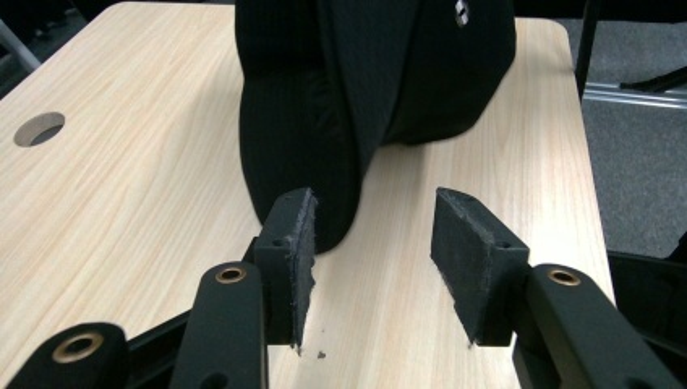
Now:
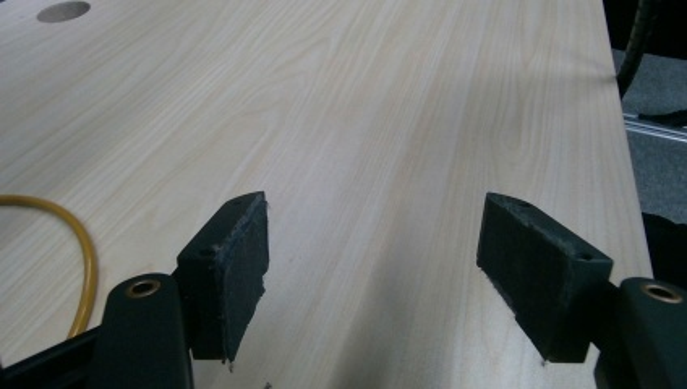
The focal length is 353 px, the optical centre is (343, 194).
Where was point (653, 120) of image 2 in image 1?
[635, 88]
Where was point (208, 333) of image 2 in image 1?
on the gripper
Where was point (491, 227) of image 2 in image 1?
on the gripper
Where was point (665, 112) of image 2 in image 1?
[646, 78]
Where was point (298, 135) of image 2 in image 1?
hidden
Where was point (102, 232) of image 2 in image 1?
out of view
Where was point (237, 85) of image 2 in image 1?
[225, 211]
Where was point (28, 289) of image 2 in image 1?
out of view
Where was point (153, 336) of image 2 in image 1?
on the gripper
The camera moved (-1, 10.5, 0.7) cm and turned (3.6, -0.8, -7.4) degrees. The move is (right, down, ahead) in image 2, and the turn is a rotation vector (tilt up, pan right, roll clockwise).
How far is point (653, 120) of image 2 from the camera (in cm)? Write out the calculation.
In image 1: (635, 88)
Lens distortion: small
Without the rotation = (635, 88) rotated by (-3.6, 0.8, 7.4) degrees = (649, 149)
Disparity in y = 149 − 120 = 29 px
Pixels from centre = 149 − 194 = -45 px
Depth = (focal length × move down − pixels from centre × move ahead) ÷ disparity = (353 × 10.5 − (-45) × 0.7) ÷ 29 = (3706.5 − (-31.5)) ÷ 29 = 3738 ÷ 29 = 128.9 cm
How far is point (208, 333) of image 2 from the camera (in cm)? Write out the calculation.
In image 1: it moves with the camera, so can't triangulate
Depth by eye ≈ 7.2 cm
